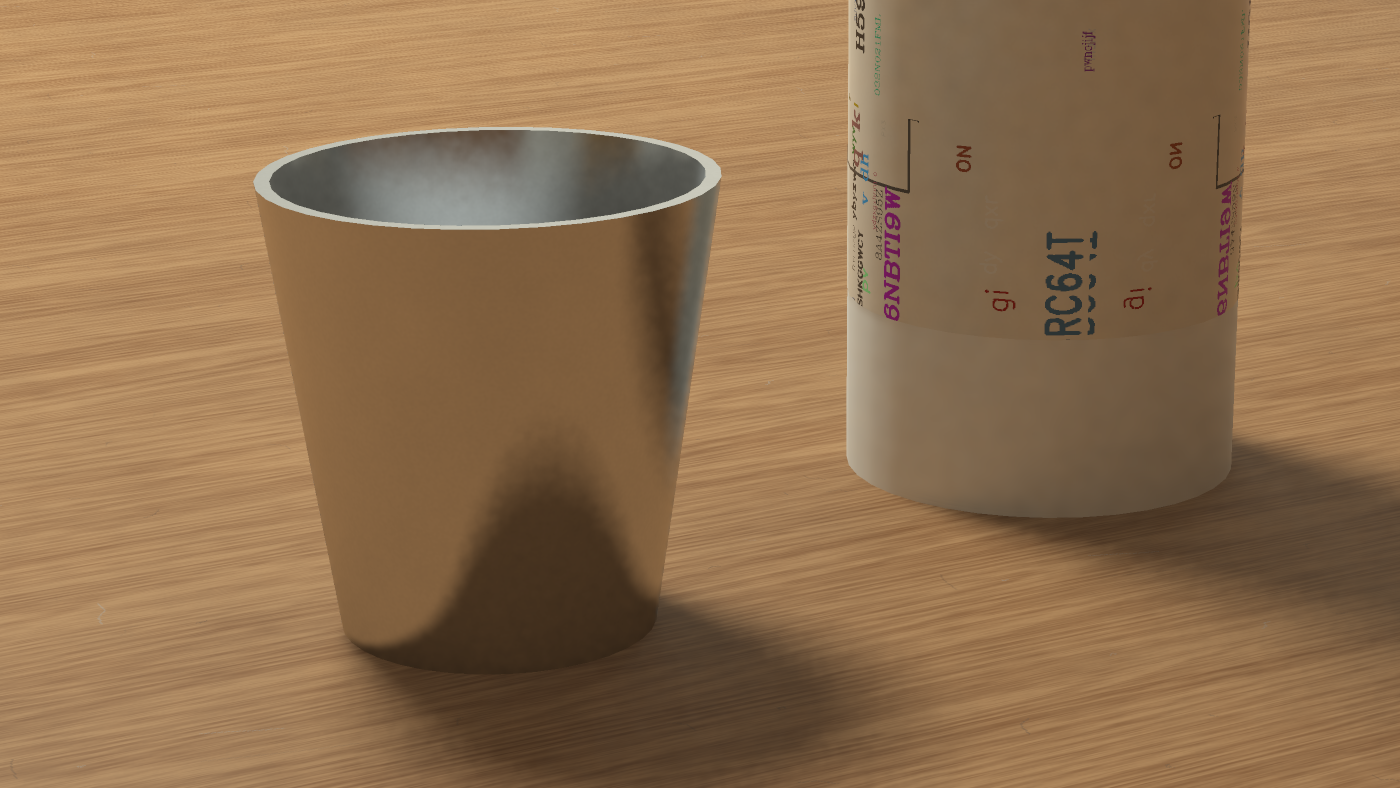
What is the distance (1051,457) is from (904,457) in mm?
34

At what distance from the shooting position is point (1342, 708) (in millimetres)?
602

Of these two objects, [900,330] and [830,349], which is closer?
[900,330]

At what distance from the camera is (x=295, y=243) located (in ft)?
1.973

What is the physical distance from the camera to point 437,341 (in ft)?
1.945

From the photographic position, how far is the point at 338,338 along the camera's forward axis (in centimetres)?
60.2

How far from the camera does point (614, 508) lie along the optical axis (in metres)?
0.617

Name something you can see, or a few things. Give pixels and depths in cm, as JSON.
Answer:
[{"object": "cup", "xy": [492, 380], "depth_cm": 59.6}]

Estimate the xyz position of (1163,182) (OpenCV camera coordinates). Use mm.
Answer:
(98, -45, 693)

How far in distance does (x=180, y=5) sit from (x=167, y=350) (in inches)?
21.00

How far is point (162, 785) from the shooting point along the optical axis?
572 millimetres

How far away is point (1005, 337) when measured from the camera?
698 millimetres

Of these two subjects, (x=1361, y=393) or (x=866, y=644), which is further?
(x=1361, y=393)

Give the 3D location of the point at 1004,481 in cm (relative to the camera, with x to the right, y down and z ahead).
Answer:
(6.6, 1.9, 70.8)

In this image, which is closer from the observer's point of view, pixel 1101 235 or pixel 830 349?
pixel 1101 235

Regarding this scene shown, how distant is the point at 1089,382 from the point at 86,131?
1.666 ft

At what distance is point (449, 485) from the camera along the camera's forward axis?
1.985ft

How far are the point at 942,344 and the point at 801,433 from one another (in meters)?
0.073
